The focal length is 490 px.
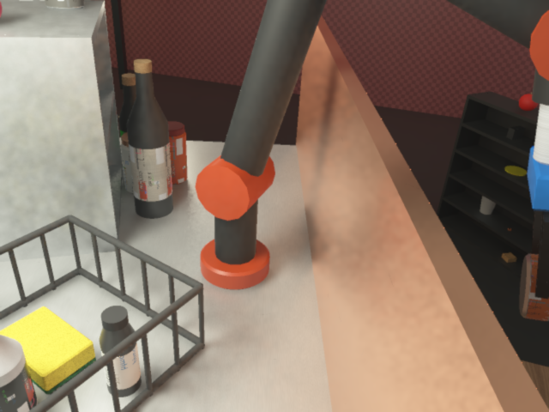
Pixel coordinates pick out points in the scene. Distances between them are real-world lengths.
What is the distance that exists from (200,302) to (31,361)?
0.219 metres

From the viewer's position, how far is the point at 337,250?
0.621 metres

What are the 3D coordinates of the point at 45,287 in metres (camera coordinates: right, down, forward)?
(-0.359, 0.127, 0.766)

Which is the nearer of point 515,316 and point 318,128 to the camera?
point 318,128

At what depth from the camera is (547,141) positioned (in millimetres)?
556

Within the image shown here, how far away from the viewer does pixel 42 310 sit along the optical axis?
2.265 ft

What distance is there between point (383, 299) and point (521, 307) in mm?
354

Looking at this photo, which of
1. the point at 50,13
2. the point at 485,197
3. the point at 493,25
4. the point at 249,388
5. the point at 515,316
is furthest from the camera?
the point at 485,197

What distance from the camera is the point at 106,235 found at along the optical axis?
0.718m

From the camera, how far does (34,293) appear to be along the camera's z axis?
0.753m

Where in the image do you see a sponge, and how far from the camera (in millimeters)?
[51, 348], 631 millimeters

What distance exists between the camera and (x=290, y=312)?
2.513 ft

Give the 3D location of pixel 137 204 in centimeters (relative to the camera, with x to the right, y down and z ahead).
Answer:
(-27.1, -0.3, 97.1)

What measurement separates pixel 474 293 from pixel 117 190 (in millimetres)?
885

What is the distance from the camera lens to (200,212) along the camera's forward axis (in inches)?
39.64

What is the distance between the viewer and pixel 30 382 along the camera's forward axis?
1.852ft

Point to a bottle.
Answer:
(149, 148)

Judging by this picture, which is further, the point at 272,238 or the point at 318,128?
the point at 272,238

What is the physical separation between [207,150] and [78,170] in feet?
1.688
